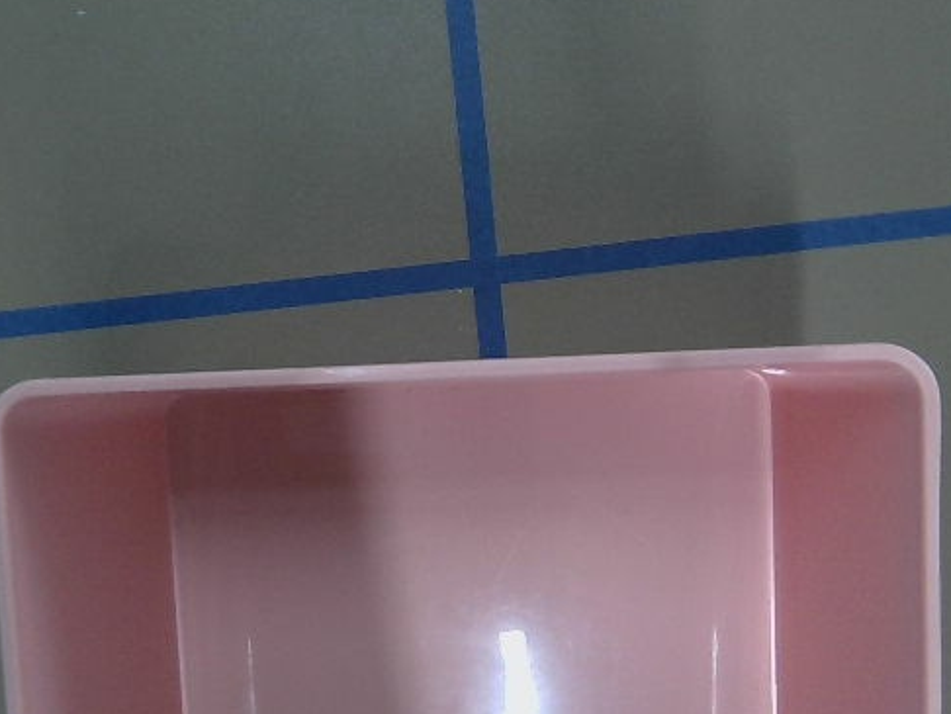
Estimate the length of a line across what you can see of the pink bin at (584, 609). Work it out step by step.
Actual size ~ 24.4 cm
Opposite edges: (0, 604), (936, 604)
Size in the image = 936 - 0 = 936 px
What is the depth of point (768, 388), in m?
0.33
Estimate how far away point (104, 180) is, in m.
0.34
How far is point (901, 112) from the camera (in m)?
0.32
